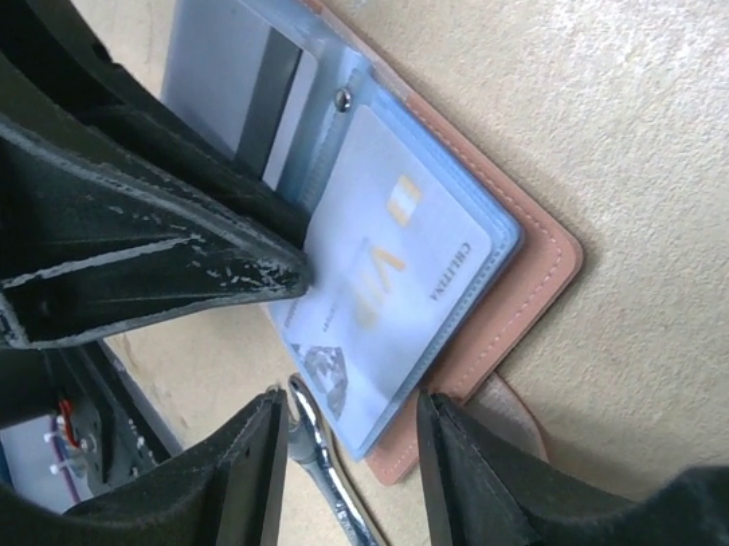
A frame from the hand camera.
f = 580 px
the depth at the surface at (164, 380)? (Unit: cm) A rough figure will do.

32 centimetres

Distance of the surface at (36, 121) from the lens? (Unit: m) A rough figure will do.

0.13 metres

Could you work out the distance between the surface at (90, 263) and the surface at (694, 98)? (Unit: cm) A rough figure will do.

14 centimetres

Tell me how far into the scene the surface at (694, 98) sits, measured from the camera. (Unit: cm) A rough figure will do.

10 centimetres

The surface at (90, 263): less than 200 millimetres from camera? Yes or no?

yes

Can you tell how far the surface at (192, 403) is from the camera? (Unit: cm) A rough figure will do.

30 centimetres

